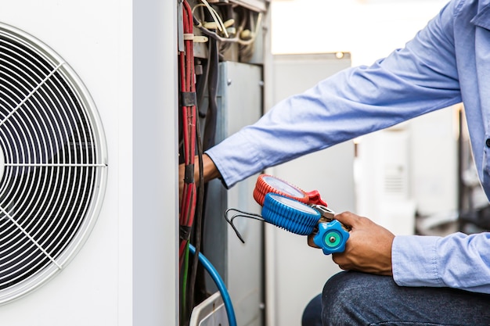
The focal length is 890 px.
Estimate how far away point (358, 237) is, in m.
1.294
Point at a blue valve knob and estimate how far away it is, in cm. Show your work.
Location: (331, 237)
Edge pixels: (319, 223), (343, 252)
Size in pixels = √((343 − 319)² + (252 − 223)²) = 38 px
Real size ≈ 5.4 cm
Distance = focal length × real size ÷ size in pixels = 890 × 5.4 ÷ 38 = 126.5 cm
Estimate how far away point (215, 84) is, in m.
1.587
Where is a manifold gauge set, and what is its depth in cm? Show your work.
Location: (300, 213)
Edge pixels: (256, 184), (344, 242)
Size in pixels = √((344 − 256)² + (242 − 184)²) = 105 px
Real size ≈ 15.4 cm
Distance = focal length × real size ÷ size in pixels = 890 × 15.4 ÷ 105 = 130.5 cm
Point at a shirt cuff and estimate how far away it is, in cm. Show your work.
Location: (416, 261)
Edge pixels: (404, 235), (426, 285)
Size in pixels = √((426 − 404)² + (285 − 235)²) = 55 px
Real size ≈ 8.0 cm
Distance = focal length × real size ÷ size in pixels = 890 × 8.0 ÷ 55 = 129.5 cm
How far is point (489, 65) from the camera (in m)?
1.331
